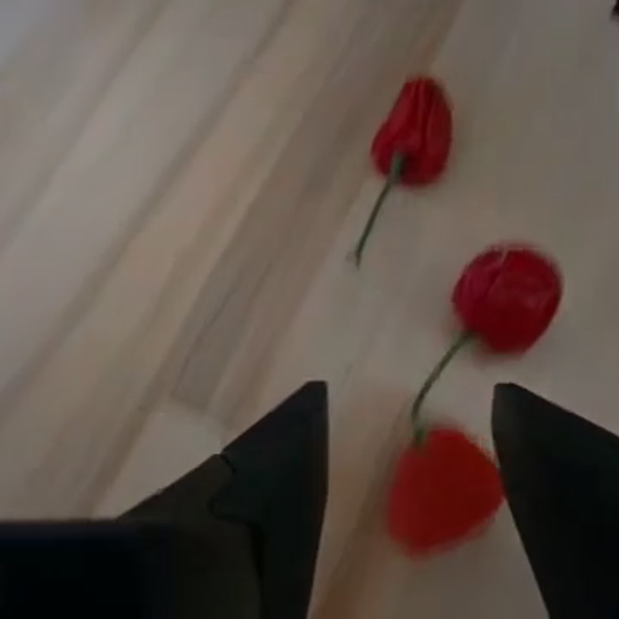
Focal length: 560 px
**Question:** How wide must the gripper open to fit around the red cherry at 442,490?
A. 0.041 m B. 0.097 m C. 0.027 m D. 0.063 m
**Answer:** C. 0.027 m

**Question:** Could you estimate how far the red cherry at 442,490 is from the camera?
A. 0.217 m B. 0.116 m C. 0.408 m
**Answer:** B. 0.116 m

